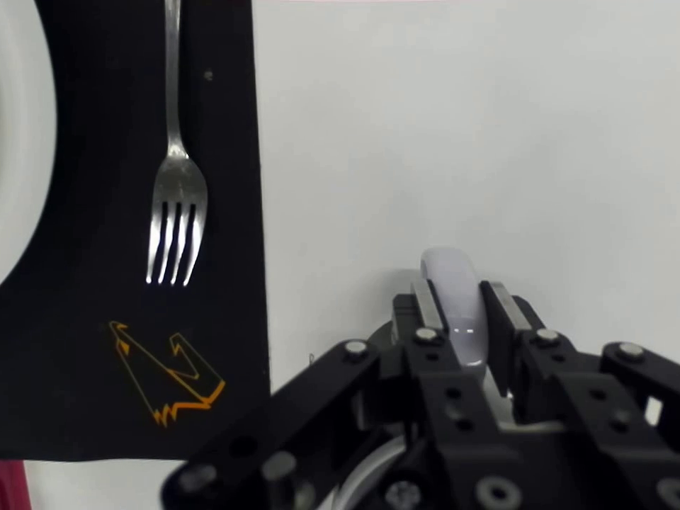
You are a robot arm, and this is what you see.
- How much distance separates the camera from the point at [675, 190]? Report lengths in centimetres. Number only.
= 25.1
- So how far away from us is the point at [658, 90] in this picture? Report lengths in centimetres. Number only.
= 24.0
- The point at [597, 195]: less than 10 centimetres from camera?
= No
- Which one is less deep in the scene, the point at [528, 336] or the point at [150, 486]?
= point at [528, 336]
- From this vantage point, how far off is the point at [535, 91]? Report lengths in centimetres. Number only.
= 24.5
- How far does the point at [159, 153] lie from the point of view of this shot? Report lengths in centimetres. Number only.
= 26.4
